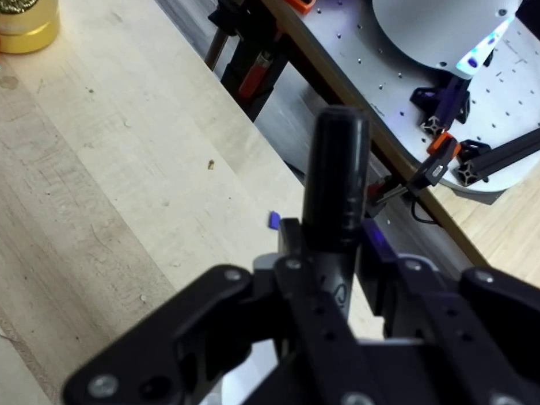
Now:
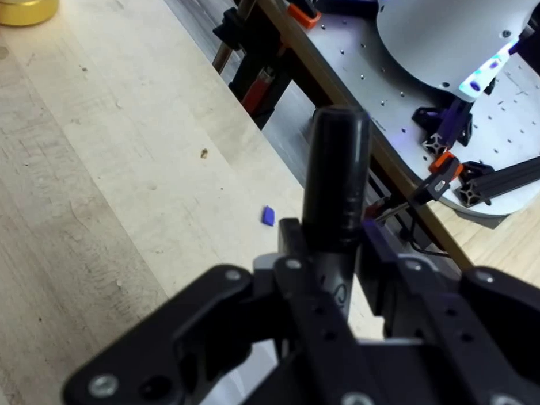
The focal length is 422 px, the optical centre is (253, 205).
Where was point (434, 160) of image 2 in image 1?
[433, 141]
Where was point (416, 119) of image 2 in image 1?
[414, 101]
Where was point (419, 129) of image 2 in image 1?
[418, 111]
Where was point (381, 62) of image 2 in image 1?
[379, 43]
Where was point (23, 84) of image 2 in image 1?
[35, 113]
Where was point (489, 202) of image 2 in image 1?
[486, 179]
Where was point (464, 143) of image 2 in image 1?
[462, 121]
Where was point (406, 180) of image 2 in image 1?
[406, 164]
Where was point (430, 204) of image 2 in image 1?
[429, 187]
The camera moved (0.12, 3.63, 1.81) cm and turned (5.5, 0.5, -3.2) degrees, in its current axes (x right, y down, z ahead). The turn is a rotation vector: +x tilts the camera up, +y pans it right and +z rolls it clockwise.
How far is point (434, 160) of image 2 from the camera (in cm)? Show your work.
Same point in image 1: (433, 141)
Lens distortion: small
With the camera's turn undone = (433, 141) rotated by (-5.5, -0.5, 3.2) degrees = (429, 192)
Parallax in y = 192 - 160 = 32 px
Pixels from centre = 192 - 205 = -13 px
Depth = (focal length * move down - pixels from centre * move ahead) / parallax = (422 * 3.63 - (-13) * 1.81) / 32 = (1531.86 - (-23.53)) / 32 = 1555.39 / 32 = 48.6 cm
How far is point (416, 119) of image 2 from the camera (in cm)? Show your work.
Same point in image 1: (414, 101)
Lens distortion: small
With the camera's turn undone = (414, 101) rotated by (-5.5, -0.5, 3.2) degrees = (411, 152)
Parallax in y = 152 - 119 = 33 px
Pixels from centre = 152 - 205 = -53 px
Depth = (focal length * move down - pixels from centre * move ahead) / parallax = (422 * 3.63 - (-53) * 1.81) / 33 = (1531.86 - (-95.93)) / 33 = 1627.79 / 33 = 49.3 cm
